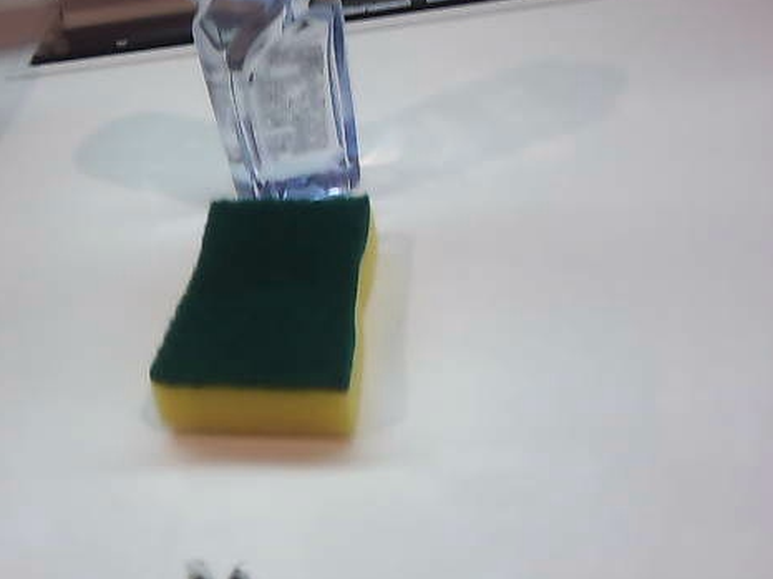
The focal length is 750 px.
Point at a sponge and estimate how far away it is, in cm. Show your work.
Position in the image: (259, 355)
Opposite edges: (177, 310), (359, 318)
Apparent size = √((359 - 177)² + (318 - 310)²) = 182 px
Physical size ≈ 6.7 cm
Distance = focal length · physical size / apparent size = 750 · 6.7 / 182 = 27.6 cm
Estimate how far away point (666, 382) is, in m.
0.256
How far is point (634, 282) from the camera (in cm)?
29.0
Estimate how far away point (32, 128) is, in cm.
45.3
